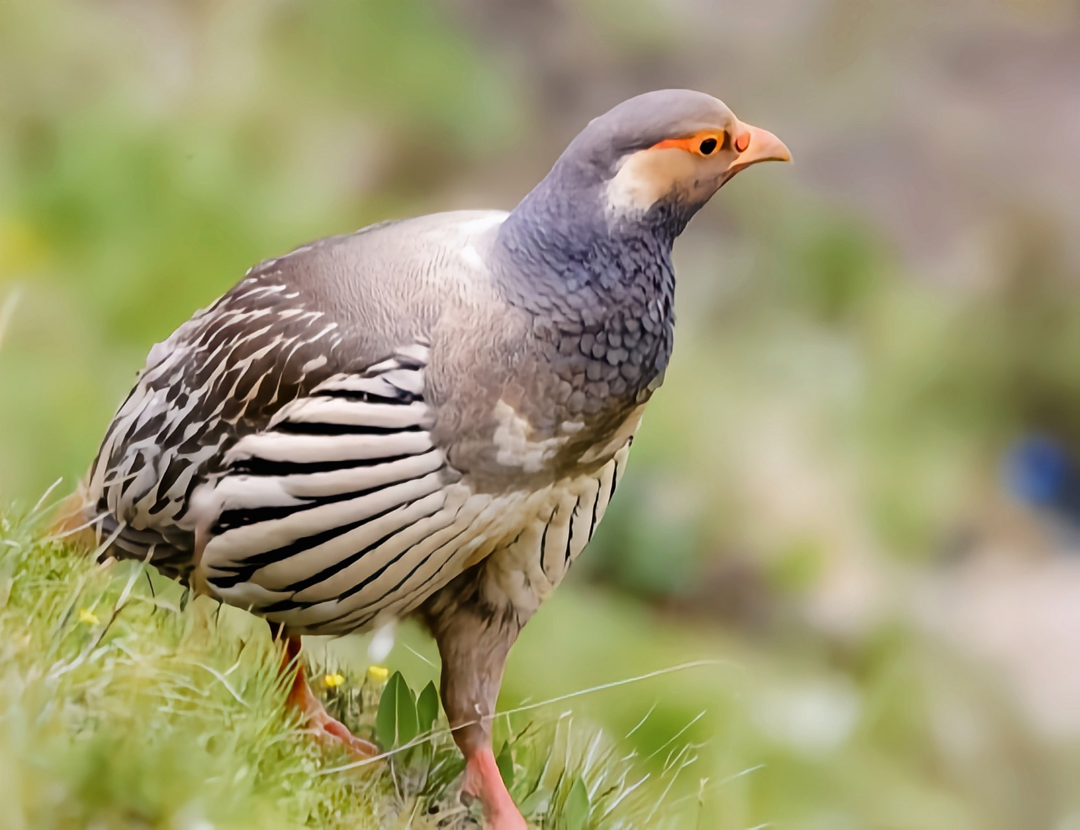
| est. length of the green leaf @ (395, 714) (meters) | 0.036 |
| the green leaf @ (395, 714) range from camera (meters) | 0.782 |
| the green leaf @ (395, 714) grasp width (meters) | 0.018 |
